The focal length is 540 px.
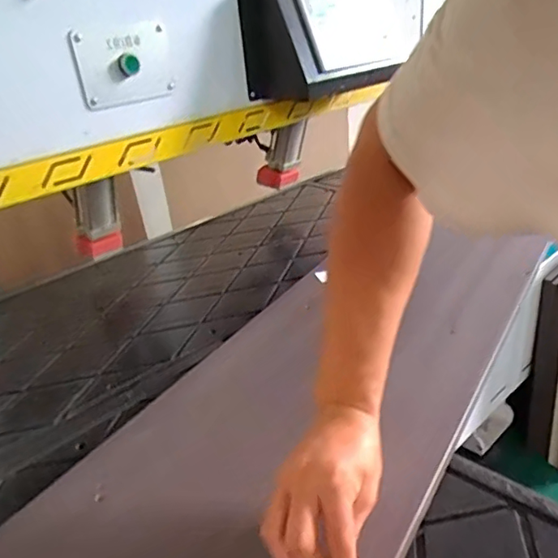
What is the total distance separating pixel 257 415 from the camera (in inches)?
25.66

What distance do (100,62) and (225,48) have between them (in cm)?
24.1

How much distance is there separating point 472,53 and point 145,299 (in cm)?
75.8

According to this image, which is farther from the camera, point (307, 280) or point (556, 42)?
point (307, 280)

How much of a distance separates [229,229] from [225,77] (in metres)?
0.351

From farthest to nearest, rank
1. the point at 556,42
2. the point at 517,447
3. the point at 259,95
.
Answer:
the point at 517,447, the point at 259,95, the point at 556,42

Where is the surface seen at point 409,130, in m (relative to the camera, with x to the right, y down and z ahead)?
(0.093, -0.105, 0.394)

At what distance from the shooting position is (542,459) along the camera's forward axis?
1.591 metres

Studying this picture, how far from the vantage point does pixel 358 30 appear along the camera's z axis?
1121mm

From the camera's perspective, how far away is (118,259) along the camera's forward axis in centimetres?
109.2

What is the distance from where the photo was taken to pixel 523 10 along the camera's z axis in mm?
263

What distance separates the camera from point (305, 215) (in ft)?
4.200

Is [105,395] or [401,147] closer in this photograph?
[401,147]

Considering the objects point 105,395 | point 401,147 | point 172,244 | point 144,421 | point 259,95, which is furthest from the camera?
point 172,244

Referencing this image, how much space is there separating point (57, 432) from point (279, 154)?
77.4cm

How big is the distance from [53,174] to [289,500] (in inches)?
23.02

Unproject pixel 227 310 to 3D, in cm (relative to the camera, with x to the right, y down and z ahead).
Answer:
(-8.6, 5.4, 89.7)

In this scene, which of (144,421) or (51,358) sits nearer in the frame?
(144,421)

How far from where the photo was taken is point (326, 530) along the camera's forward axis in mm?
384

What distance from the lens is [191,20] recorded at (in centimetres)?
87.1

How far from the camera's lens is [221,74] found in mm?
956

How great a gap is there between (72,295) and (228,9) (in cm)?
57.1

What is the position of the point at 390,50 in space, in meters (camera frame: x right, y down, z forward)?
(0.235, -0.477, 1.170)
